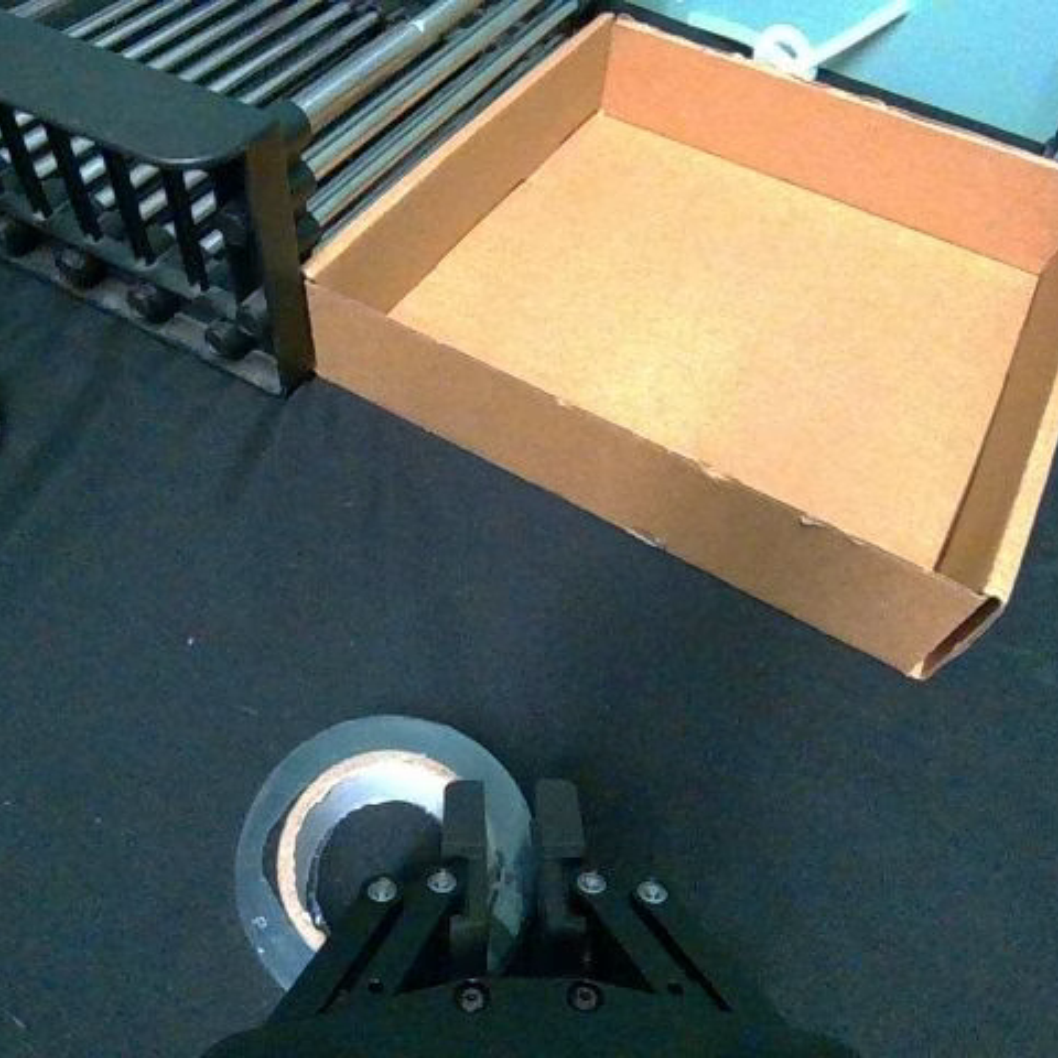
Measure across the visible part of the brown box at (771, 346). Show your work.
Actual size ≈ 20.2 cm
Edges: (370, 209), (1056, 444)
Apparent size = sqrt((1056 - 370)^2 + (444 - 209)^2) = 725 px
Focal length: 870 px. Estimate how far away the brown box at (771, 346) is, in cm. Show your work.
Depth = focal length * actual size / apparent size = 870 * 20.2 / 725 = 24.2 cm
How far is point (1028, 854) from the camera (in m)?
0.197
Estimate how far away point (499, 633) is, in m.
0.223
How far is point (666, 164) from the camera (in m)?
0.355
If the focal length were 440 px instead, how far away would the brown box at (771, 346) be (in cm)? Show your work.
Depth = focal length * actual size / apparent size = 440 * 20.2 / 725 = 12.3 cm
